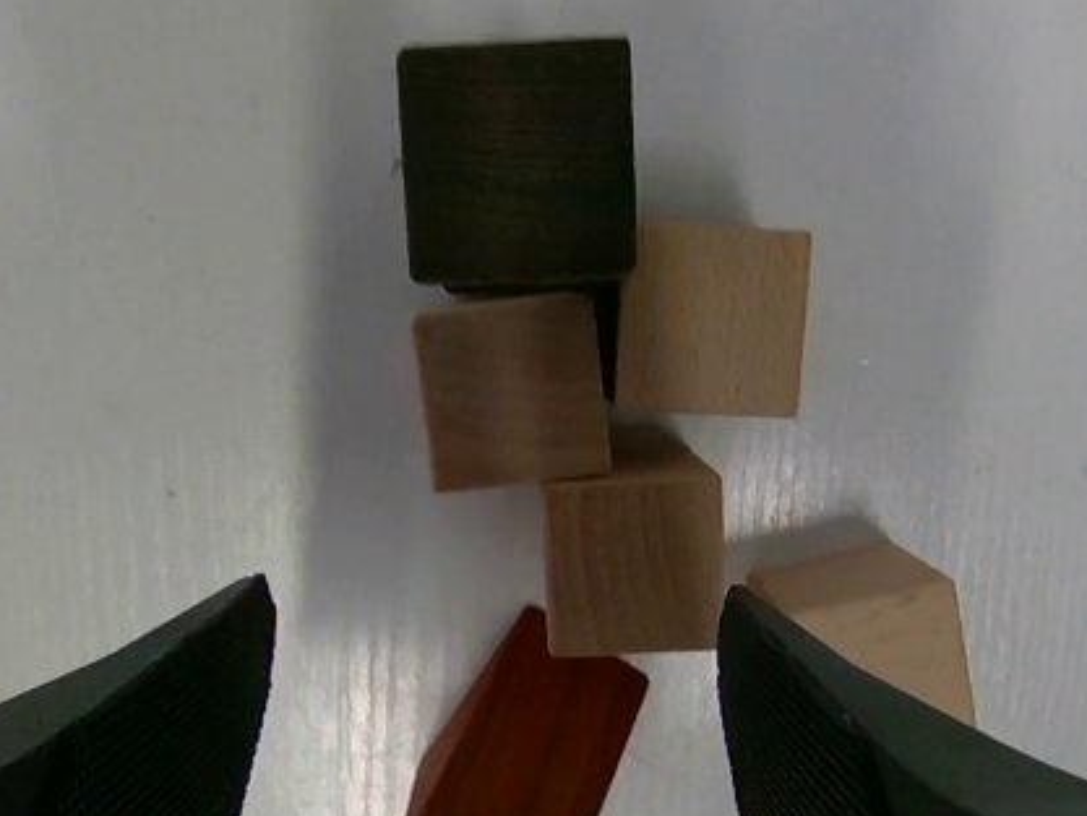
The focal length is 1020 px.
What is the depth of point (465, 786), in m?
0.182
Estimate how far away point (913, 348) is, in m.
0.191
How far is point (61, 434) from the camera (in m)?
0.194
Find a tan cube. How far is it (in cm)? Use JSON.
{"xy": [710, 293], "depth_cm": 16.1}
